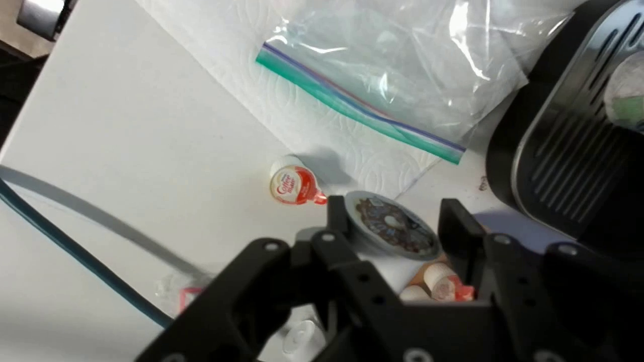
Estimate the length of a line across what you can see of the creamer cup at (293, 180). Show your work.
Actual size: about 3.4 cm
Edge pixels: (269, 180), (316, 180)
Size in pixels = 316 - 269 = 47 px
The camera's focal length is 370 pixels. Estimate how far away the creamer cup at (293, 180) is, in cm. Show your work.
Distance = focal length * actual size / size in pixels = 370 * 3.4 / 47 = 26.8 cm
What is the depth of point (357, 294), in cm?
9.0
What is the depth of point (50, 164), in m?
0.255
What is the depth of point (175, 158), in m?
0.273
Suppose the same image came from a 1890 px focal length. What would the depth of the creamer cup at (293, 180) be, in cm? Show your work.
Distance = focal length * actual size / size in pixels = 1890 * 3.4 / 47 = 136.7 cm
